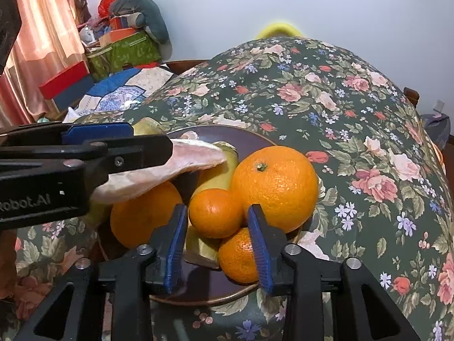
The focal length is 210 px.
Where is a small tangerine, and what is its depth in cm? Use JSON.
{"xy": [215, 212], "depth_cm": 11.8}
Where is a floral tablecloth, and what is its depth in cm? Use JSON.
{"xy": [339, 112], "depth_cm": 28.0}
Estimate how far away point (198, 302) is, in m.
0.11
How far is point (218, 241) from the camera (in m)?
0.13
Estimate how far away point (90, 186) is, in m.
0.07
